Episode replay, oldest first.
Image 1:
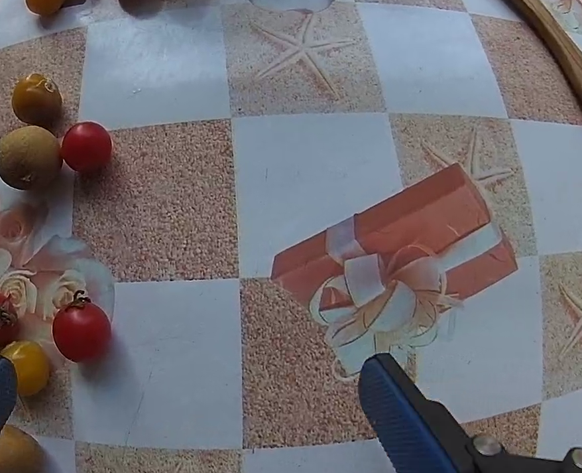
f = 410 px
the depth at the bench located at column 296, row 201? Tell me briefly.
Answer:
It's roughly 6.1 inches from the lens.
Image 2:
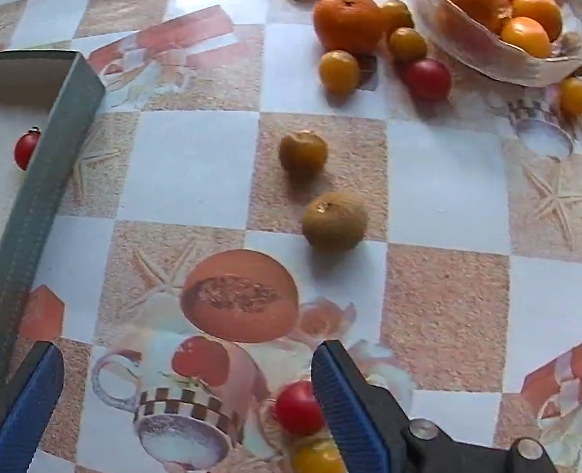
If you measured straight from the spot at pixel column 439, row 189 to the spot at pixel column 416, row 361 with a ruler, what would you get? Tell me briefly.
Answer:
I'd say 3.2 inches.
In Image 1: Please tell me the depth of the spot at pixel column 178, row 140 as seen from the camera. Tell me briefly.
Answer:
The spot at pixel column 178, row 140 sits about 6.1 inches away.
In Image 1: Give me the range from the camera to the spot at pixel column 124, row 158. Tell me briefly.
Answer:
6.0 inches from the camera.
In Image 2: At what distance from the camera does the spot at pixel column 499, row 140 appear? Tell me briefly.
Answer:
Maybe 7.8 inches.
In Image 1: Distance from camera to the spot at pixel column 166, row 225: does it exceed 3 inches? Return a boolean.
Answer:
true
